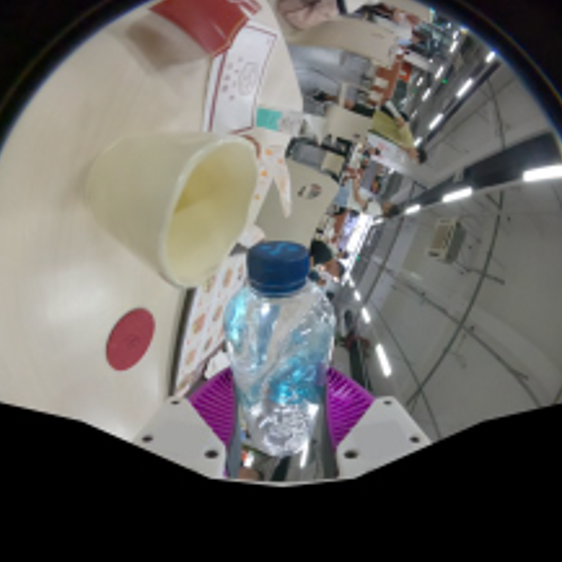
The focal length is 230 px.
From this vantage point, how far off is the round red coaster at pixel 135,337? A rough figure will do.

approx. 0.2 m

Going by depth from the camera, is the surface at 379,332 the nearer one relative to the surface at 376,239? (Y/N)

Y

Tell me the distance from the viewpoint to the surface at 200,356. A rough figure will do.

approx. 0.5 m

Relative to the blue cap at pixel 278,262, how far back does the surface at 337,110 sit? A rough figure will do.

approx. 1.5 m

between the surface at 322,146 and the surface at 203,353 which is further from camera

the surface at 322,146

